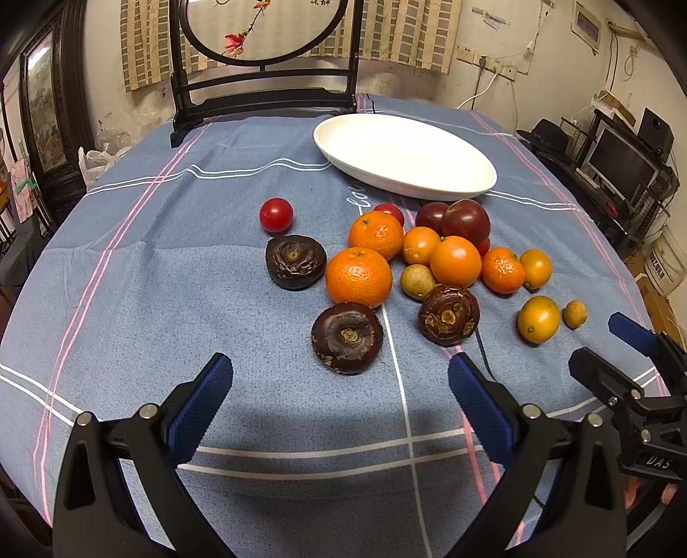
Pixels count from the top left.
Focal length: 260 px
Looking at the large mandarin located at 359,277 and point 279,459, the camera sits closer to point 279,459.
The blue cloth located at 172,266 is at a depth of 196 mm.
The distance between the lens and the dark plum located at 466,221 is 181 mm.
The camera depth at the single cherry tomato located at 276,215 is 217 mm.
distance from the blue cloth located at 172,266 to the large mandarin located at 359,277 is roughly 161 mm
